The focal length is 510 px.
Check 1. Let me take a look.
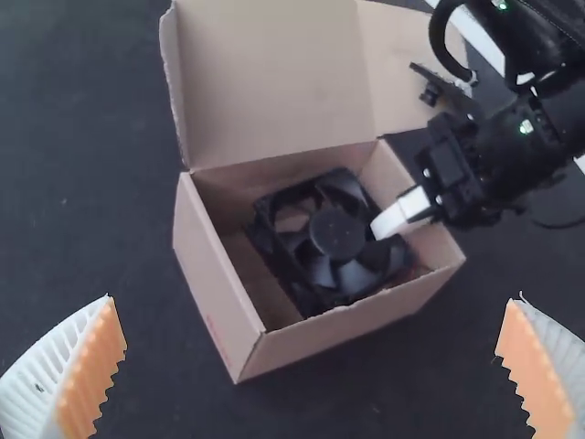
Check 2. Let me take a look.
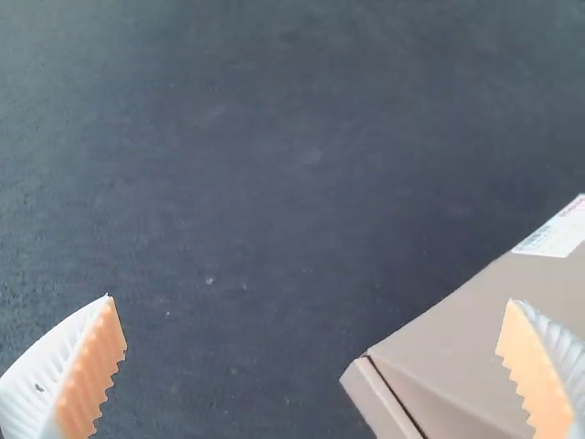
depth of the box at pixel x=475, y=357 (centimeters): 21.6
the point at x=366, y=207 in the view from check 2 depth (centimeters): 35.9
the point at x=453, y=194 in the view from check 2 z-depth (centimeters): 36.8
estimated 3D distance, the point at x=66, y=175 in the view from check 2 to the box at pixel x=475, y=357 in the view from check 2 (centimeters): 32.6
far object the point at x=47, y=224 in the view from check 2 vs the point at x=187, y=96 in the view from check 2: point at x=187, y=96 in the view from check 2
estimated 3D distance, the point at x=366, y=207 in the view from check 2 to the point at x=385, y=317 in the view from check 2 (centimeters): 8.2
